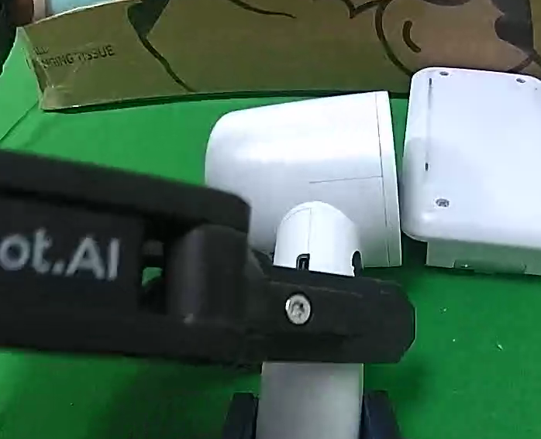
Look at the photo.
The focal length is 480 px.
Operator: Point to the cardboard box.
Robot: (x=387, y=8)
